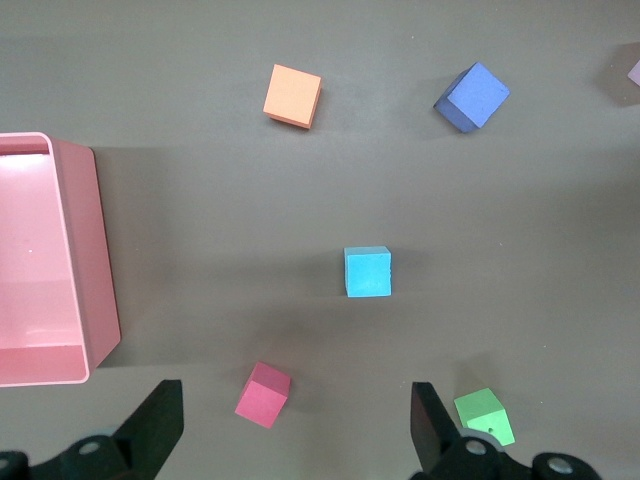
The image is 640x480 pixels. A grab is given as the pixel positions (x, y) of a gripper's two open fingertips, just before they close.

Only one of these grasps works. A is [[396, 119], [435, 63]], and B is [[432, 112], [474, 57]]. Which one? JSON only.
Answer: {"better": "B", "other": "misses"}

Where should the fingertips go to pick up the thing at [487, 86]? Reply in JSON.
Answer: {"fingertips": [[447, 78], [491, 119]]}

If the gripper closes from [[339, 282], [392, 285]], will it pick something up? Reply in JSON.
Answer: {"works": true}

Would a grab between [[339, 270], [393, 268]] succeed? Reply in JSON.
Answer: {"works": true}

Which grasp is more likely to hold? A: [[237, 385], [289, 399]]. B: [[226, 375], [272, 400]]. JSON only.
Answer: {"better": "A", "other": "finger_hits_object"}

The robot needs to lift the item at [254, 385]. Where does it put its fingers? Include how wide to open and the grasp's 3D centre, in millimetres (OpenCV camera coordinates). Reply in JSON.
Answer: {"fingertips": [[239, 382], [286, 404]], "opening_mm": 80, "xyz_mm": [-92, 227, 590]}

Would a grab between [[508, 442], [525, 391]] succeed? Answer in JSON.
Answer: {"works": false, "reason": "slips"}

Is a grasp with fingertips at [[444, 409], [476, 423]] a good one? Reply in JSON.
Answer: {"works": false, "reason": "finger_hits_object"}

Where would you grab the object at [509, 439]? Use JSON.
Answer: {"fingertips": [[488, 439], [500, 388]]}

